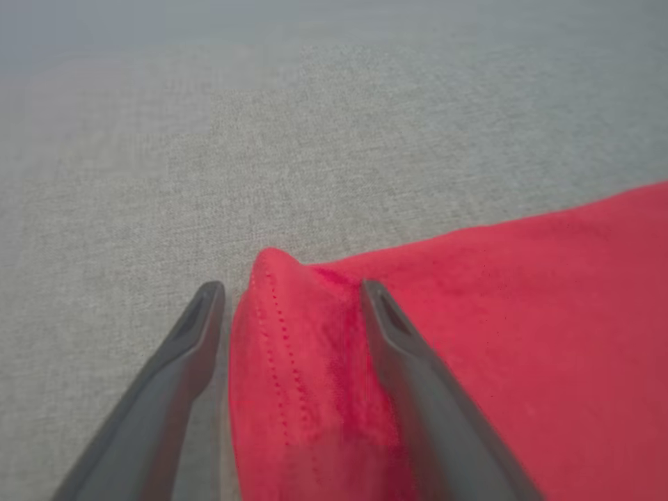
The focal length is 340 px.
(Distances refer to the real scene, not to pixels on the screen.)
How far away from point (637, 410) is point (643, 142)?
11.2cm

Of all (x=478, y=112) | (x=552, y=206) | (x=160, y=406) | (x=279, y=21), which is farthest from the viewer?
(x=279, y=21)

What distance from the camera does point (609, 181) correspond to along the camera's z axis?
134 millimetres

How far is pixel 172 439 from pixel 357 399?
44 millimetres

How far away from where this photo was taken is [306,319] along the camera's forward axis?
9.2cm

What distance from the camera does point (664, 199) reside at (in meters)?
0.123

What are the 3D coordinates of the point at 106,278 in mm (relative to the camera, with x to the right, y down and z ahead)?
(-77, 10, 110)

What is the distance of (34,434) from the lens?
8.5 centimetres

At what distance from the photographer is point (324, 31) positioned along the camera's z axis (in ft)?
0.706

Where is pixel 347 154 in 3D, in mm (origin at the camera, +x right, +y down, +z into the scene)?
(5, -39, 143)

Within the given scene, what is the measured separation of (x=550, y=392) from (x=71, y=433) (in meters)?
0.124

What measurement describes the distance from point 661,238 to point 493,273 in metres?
0.057

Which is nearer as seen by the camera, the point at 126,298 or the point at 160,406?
the point at 160,406

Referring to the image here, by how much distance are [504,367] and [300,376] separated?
5.2 centimetres

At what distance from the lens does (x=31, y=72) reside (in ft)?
0.674

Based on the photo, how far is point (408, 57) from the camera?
0.191 meters

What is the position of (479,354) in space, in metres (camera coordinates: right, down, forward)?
(0.037, 0.027, 0.095)

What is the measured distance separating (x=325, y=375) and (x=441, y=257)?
50mm

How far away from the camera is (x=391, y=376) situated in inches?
3.23

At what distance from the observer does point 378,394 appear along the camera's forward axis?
0.090m

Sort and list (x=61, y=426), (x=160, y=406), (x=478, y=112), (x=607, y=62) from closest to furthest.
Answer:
(x=160, y=406) → (x=61, y=426) → (x=478, y=112) → (x=607, y=62)

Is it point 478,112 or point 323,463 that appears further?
point 478,112
